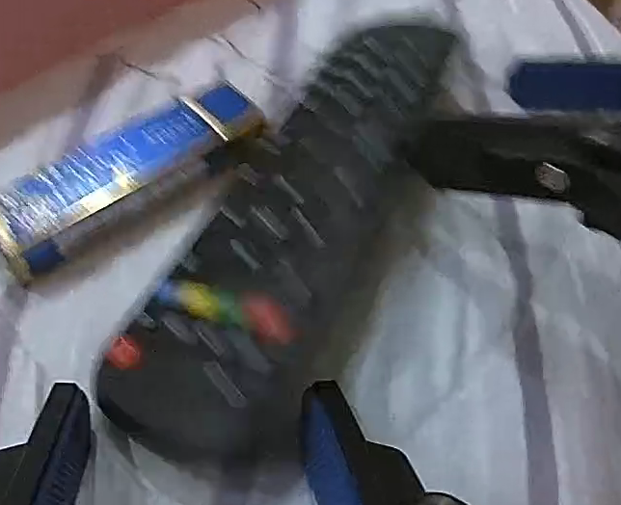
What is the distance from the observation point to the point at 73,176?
0.472 feet

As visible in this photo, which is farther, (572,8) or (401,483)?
(572,8)

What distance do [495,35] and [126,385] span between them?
7.75 inches

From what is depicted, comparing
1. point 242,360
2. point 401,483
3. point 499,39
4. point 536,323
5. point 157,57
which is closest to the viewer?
point 401,483

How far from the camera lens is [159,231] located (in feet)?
0.497

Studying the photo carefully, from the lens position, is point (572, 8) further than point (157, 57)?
Yes

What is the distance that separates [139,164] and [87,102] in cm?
4.7

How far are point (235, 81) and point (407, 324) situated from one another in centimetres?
9.8

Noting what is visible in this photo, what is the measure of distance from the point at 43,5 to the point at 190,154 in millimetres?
78

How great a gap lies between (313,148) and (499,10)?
14.7 centimetres

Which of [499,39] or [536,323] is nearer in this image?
[536,323]

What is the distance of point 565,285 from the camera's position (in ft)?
0.513

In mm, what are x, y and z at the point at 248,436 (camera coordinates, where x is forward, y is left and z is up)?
(111, 11, -35)

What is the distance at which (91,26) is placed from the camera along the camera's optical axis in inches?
7.44

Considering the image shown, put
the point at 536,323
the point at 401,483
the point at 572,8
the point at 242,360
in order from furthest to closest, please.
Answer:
the point at 572,8 → the point at 536,323 → the point at 242,360 → the point at 401,483

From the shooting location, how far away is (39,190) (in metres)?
0.140

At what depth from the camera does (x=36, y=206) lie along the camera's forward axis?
0.449 feet

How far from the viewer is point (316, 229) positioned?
0.443 feet

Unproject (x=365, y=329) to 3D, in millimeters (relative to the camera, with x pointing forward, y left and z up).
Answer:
(142, -14, -18)

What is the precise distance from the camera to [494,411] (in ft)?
0.437

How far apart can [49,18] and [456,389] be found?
0.167 metres

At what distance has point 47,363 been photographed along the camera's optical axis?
126 millimetres

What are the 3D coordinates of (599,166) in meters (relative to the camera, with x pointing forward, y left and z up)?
(0.106, -0.057, 0.016)
